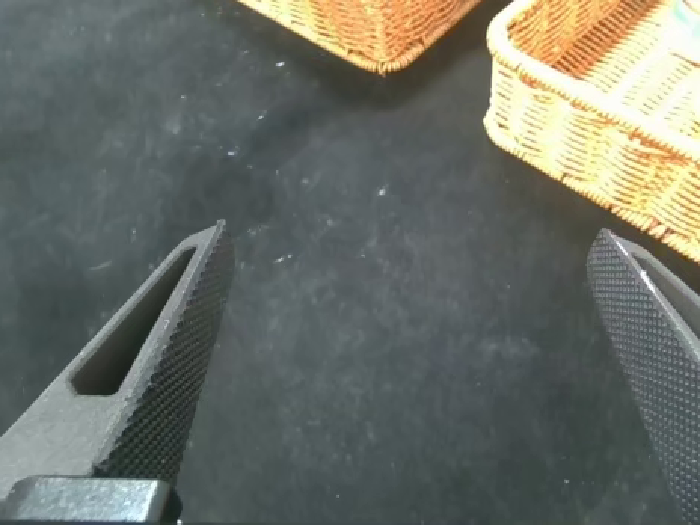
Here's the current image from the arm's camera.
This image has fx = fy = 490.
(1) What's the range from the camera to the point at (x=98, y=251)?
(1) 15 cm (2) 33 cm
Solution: 2
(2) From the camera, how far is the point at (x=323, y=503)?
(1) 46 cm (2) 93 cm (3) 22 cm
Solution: 3
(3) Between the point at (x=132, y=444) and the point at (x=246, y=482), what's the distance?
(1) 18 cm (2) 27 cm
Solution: 1
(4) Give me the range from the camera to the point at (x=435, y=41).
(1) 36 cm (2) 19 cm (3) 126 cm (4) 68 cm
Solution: 1
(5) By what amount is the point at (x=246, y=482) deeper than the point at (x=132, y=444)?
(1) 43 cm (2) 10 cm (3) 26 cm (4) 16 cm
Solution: 4
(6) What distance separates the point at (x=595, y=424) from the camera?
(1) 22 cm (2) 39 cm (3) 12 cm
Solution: 1
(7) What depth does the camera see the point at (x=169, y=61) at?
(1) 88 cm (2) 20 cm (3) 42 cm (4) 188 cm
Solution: 3
